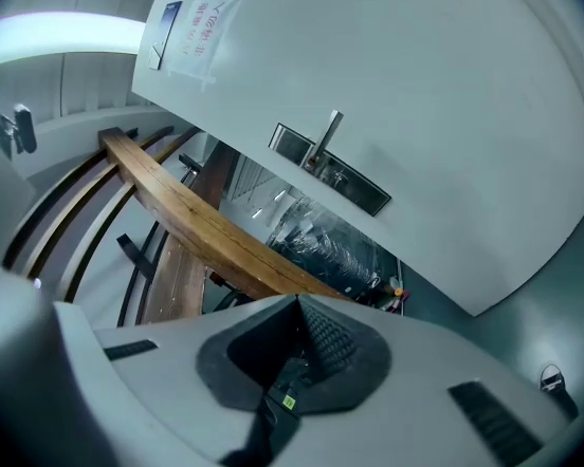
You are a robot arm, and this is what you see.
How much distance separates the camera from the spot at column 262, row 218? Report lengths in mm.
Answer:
It's about 4057 millimetres away.
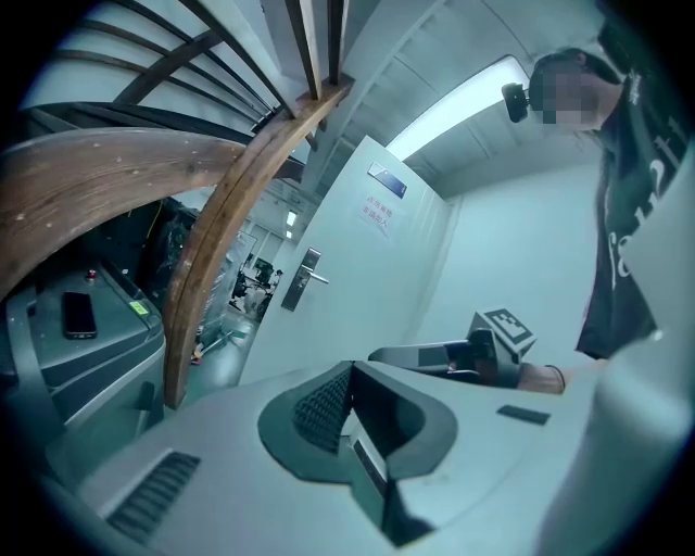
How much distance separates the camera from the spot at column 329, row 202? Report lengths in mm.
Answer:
It's about 857 millimetres away.
